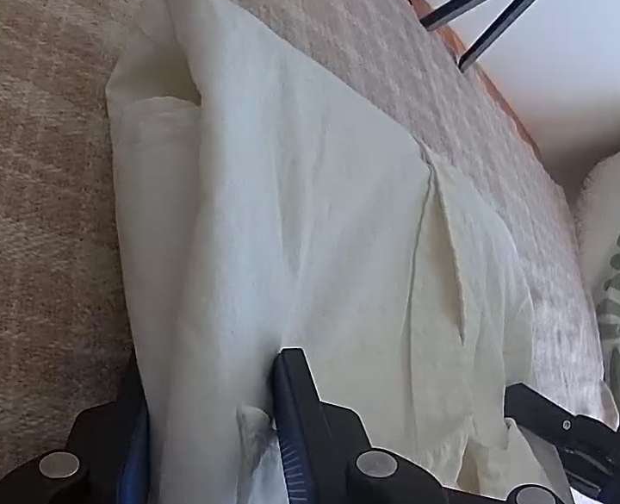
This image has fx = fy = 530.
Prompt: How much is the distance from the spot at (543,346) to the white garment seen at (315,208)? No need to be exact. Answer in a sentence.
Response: The distance from the spot at (543,346) to the white garment seen at (315,208) is 36 centimetres.

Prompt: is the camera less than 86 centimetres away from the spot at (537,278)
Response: Yes

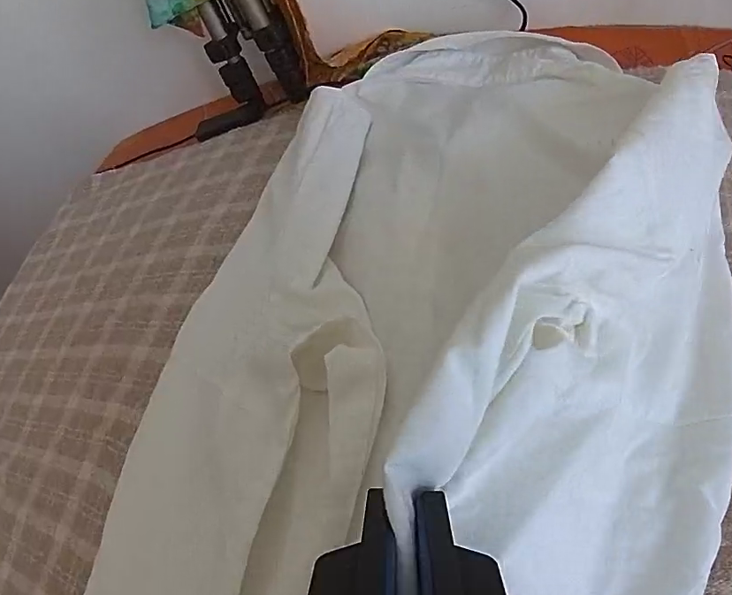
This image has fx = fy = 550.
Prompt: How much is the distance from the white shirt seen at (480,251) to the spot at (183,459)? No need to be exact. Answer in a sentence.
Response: The distance from the white shirt seen at (480,251) to the spot at (183,459) is 16 centimetres.

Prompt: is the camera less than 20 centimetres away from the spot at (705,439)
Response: Yes

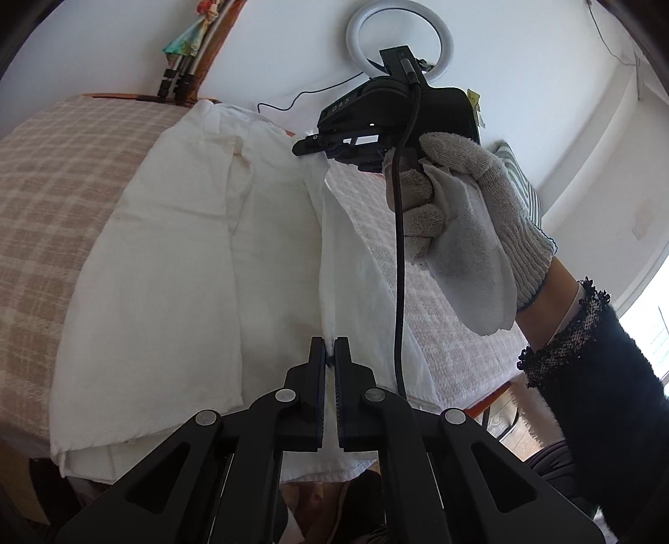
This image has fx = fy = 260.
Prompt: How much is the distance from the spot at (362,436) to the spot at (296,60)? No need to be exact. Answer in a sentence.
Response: The distance from the spot at (362,436) to the spot at (296,60) is 67 centimetres.

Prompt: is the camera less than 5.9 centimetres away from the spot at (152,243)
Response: No

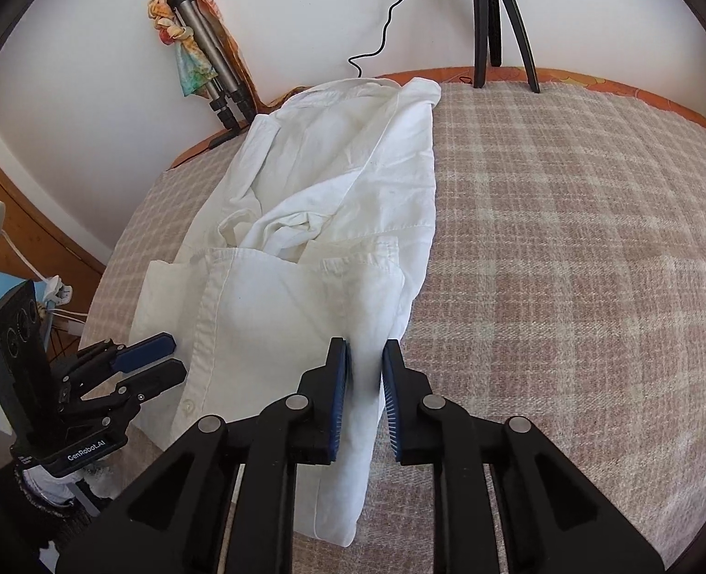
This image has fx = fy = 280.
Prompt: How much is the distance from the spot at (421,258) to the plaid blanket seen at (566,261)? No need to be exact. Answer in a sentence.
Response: The distance from the spot at (421,258) to the plaid blanket seen at (566,261) is 9 centimetres.

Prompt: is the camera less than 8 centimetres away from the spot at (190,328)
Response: No

